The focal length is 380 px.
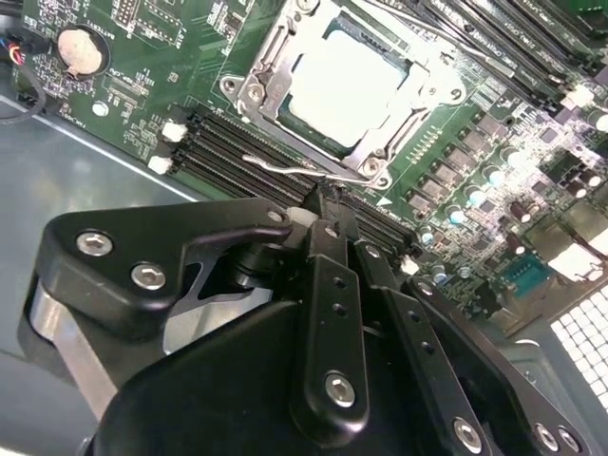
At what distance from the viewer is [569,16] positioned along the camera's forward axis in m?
0.158

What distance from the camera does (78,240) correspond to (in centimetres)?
6.9

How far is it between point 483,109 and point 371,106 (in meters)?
0.056

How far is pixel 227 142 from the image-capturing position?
19.7 cm

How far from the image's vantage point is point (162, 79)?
18.3 centimetres

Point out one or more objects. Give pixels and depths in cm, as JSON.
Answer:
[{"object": "cpu cover", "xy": [380, 147], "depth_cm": 19.0}]

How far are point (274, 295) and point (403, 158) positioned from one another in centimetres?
12.1

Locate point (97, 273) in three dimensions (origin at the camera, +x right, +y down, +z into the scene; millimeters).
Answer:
(-36, 8, 65)

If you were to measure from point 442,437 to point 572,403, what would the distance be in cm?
16.1

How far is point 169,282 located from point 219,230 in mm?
24

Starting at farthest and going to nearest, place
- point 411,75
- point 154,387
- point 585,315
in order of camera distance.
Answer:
point 585,315 → point 411,75 → point 154,387

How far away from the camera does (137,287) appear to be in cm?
6.7

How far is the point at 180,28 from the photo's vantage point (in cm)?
17.0

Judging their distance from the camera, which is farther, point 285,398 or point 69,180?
point 69,180

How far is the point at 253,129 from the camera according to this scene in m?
0.194

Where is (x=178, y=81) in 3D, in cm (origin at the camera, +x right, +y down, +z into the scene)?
(-6.1, -7.1, 18.3)

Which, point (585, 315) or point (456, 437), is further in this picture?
point (585, 315)

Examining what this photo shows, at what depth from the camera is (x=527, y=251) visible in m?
0.221
